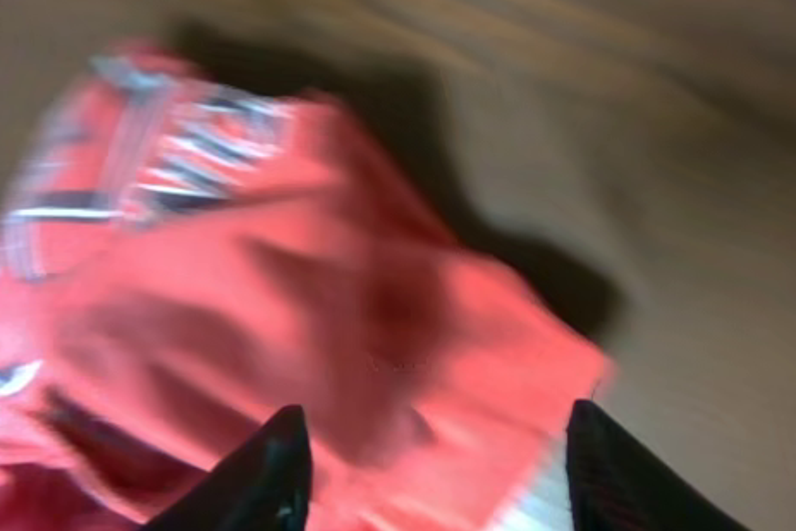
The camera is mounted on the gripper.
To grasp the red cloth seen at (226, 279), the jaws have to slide left.
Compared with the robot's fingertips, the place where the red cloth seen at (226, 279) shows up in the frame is higher.
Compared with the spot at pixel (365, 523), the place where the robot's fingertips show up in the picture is higher.
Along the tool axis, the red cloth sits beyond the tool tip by 8.4 centimetres.
